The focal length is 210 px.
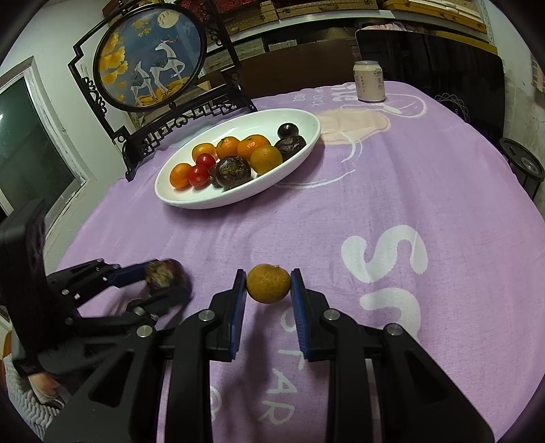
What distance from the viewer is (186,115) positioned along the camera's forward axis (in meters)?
0.474

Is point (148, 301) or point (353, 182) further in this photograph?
point (353, 182)

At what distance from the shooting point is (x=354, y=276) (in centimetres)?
14.0

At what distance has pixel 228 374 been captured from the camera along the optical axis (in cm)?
11.5

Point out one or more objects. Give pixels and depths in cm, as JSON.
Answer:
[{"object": "counter", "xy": [375, 191], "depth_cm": 18.6}]

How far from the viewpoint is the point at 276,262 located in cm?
17.0

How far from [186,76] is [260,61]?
713 mm

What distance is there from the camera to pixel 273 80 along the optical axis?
3.100 feet

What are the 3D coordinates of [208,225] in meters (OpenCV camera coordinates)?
(-0.069, 0.002, 0.227)

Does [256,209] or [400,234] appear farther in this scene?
[256,209]

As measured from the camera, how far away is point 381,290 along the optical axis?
0.403ft

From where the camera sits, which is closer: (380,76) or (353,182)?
(353,182)

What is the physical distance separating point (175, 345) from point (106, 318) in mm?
87

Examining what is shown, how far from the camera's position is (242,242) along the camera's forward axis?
0.642 feet

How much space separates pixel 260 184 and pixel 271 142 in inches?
5.47

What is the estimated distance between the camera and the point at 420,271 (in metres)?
0.118

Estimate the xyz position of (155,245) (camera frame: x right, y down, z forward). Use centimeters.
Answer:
(-14.3, 2.8, 23.5)

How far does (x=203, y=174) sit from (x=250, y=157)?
0.231 ft
